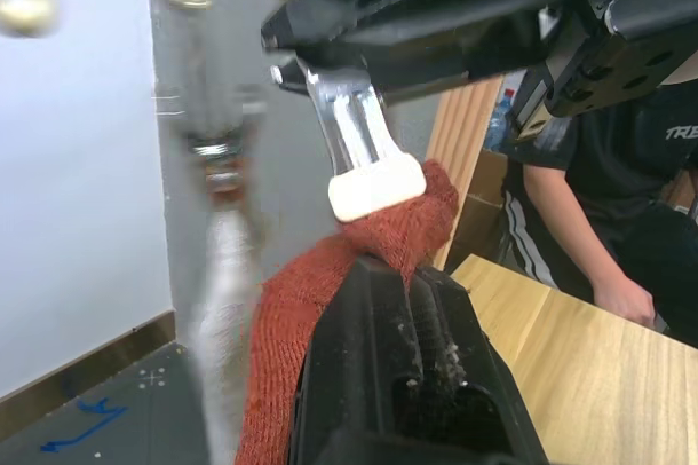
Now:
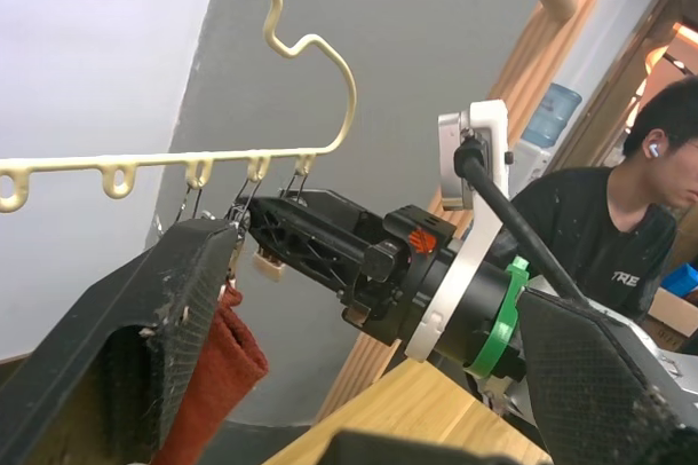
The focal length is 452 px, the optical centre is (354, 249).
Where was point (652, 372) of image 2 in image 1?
on the gripper
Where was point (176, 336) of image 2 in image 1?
on the gripper
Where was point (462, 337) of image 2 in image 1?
moved
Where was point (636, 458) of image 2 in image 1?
on the gripper
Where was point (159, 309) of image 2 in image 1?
on the gripper
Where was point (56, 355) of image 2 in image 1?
on the gripper
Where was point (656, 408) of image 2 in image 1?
on the gripper
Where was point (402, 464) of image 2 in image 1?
on the gripper
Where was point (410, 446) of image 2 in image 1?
on the gripper
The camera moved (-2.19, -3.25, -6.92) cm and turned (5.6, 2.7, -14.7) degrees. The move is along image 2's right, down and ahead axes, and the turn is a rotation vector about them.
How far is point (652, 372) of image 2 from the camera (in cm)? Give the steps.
Match in image 1: it moves with the camera, so can't triangulate
Depth ≈ 6.9 cm
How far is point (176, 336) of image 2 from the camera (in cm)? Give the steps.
Match in image 1: it moves with the camera, so can't triangulate
Depth ≈ 6.6 cm
